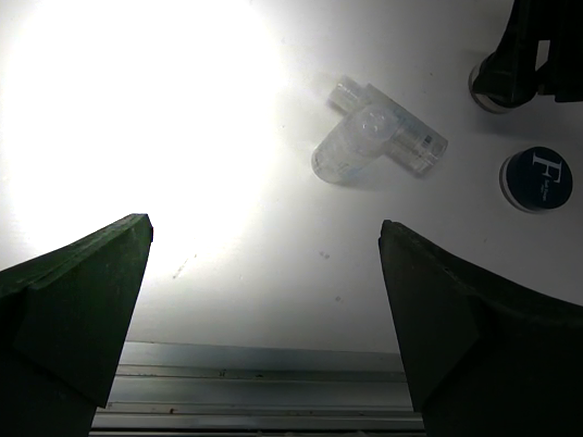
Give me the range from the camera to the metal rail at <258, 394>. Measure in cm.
~36.9 cm

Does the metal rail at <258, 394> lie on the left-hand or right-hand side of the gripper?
left

